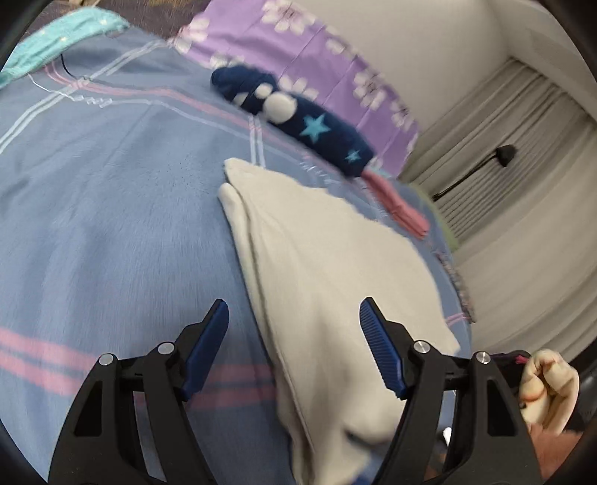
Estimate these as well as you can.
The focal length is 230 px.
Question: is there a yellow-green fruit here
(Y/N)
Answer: N

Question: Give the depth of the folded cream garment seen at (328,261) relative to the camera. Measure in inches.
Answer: 8.6 in

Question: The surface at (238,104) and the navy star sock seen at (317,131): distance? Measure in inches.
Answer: 6.5 in

